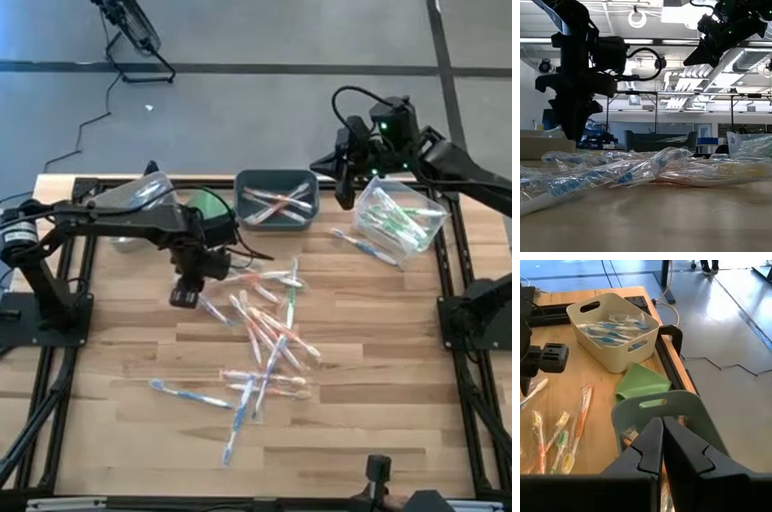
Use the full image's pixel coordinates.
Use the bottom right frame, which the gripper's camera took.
Looking at the white bin at (614, 330), how wide is it? (Unit: cm)
Approx. 15.2 cm
Is the grey bin at (659, 408) nearer the camera than the folded green cloth at (643, 380), or is it the reverse?
The grey bin
the depth at the white bin at (614, 330)? (Unit: cm)
Approx. 51.0 cm
